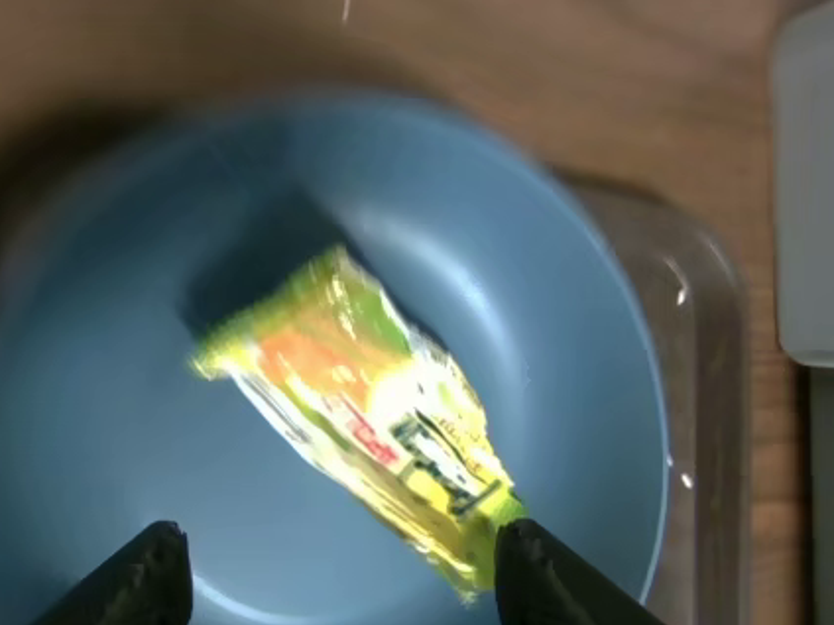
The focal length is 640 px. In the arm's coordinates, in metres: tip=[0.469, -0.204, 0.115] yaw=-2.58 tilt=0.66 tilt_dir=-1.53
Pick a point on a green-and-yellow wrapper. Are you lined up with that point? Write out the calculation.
Green-and-yellow wrapper: at (353, 382)
Where the gripper would land if lowered vertically: (202, 469)
Offset right in the picture ≈ 0.043 m
Offset up in the picture ≈ 0.027 m
Picture right, in the arm's axes = (cos(yaw), sin(yaw)) = (cos(-2.58), sin(-2.58)) = (-0.846, -0.533)
Picture up, in the arm's axes = (-sin(yaw), cos(yaw)) = (0.533, -0.846)
Move = offset right × picture right + offset up × picture up = 0.043 × (-0.846, -0.533) + 0.027 × (0.533, -0.846) = (-0.022, -0.046) m
New position = tip + move = (0.469, -0.204) + (-0.022, -0.046) = (0.447, -0.250) m
Distance to move = √((-0.022)² + (-0.046)²) = 0.051 m
Lined up (within 0.02 m)? 0.051 ≥ 0.02, so no
